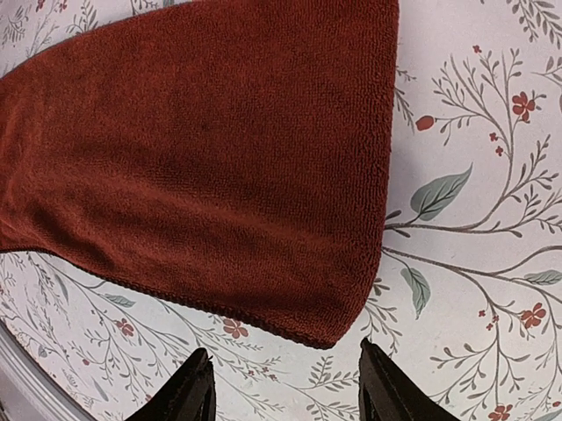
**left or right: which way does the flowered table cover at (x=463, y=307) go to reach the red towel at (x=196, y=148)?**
left

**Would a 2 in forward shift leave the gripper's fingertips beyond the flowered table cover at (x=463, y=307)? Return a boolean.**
true

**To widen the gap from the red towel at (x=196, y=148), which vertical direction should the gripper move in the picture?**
down

